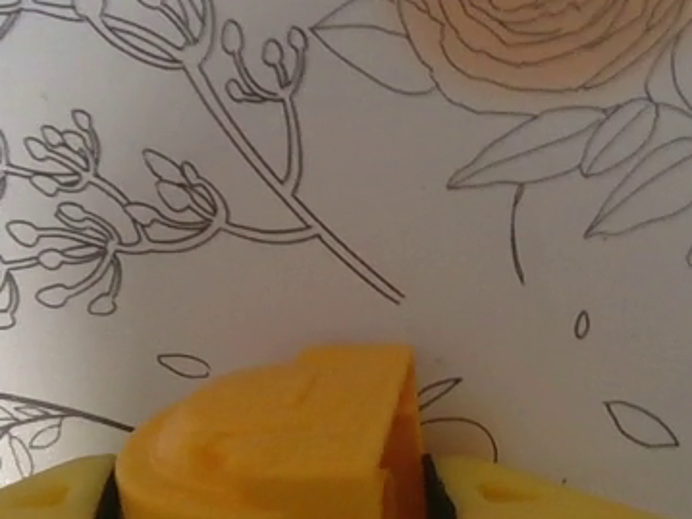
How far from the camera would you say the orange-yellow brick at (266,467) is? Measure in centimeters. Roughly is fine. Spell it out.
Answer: seven centimetres
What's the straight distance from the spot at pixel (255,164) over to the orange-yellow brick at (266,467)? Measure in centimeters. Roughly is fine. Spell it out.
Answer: four centimetres
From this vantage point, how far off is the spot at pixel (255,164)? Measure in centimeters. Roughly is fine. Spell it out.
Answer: nine centimetres
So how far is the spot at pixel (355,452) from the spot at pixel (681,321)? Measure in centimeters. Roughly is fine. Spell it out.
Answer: five centimetres
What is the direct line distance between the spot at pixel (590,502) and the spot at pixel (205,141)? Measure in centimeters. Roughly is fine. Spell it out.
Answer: six centimetres
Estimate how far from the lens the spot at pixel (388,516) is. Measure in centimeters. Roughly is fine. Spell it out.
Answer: seven centimetres
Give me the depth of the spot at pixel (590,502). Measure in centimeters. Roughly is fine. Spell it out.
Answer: eight centimetres
